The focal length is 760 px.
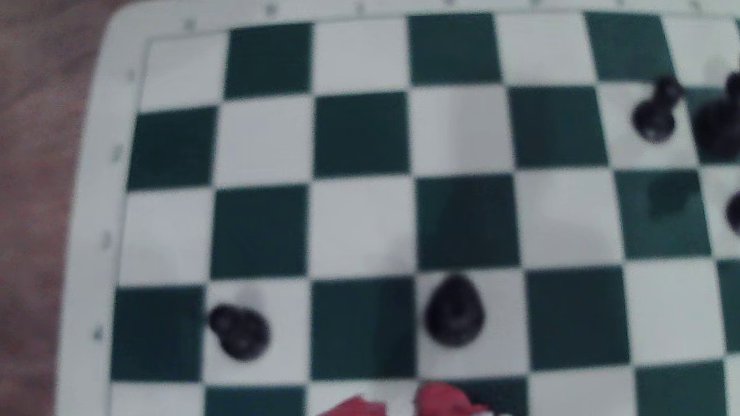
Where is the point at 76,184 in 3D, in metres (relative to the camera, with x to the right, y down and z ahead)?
(-0.119, -0.011, 0.288)

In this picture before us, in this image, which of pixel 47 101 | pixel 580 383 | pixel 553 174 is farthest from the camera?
pixel 47 101

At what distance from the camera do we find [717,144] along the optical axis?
26.2 centimetres

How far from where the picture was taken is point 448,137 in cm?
27.9

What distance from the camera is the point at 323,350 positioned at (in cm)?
25.3

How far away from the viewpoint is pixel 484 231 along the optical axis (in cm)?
26.4

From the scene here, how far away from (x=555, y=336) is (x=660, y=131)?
0.293 ft

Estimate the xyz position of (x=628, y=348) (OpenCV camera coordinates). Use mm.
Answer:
(89, 47, 243)

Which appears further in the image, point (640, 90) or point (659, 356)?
point (640, 90)

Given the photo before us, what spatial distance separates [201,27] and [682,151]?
205 millimetres

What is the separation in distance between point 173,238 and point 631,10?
211mm

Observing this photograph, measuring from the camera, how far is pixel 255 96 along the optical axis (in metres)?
0.294

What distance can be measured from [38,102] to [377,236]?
16.6 centimetres

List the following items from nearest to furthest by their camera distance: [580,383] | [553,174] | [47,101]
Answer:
[580,383], [553,174], [47,101]

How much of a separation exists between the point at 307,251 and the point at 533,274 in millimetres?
80

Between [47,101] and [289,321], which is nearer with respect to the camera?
[289,321]

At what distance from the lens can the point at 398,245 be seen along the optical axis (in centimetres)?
26.5

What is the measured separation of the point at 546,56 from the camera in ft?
0.950

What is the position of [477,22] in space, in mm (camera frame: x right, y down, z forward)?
(44, -76, 298)

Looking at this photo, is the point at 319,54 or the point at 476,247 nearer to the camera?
the point at 476,247

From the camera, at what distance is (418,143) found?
27.9 centimetres

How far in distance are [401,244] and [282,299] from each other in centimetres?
4.6

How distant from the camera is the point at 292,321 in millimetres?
258
